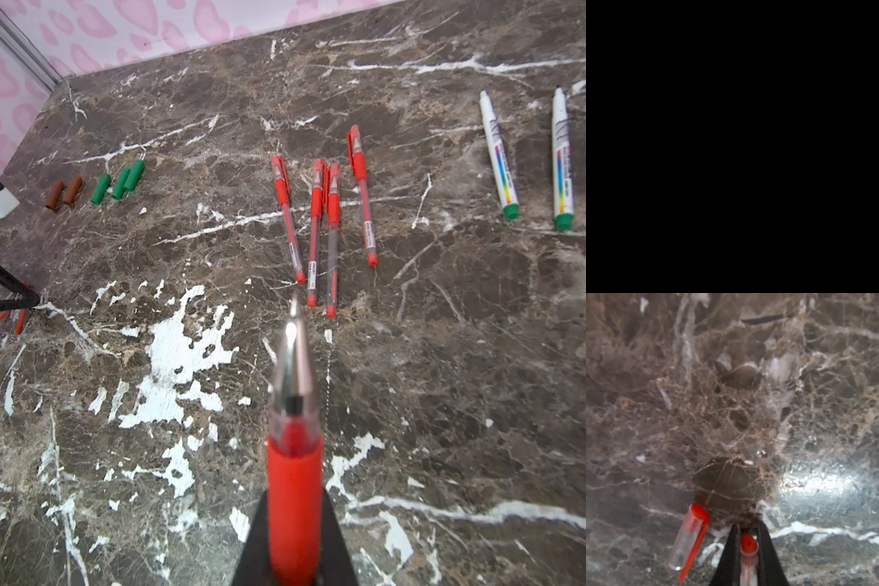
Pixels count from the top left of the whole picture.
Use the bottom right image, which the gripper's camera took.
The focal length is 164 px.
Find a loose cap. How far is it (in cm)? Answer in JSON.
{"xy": [690, 537], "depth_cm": 8.8}
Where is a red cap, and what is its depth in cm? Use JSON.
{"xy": [749, 545], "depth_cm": 9.5}
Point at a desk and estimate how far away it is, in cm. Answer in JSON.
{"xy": [849, 394], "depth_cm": 7.8}
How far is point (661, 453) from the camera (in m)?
0.081
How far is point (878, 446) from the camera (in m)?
0.087
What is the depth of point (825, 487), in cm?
9.2
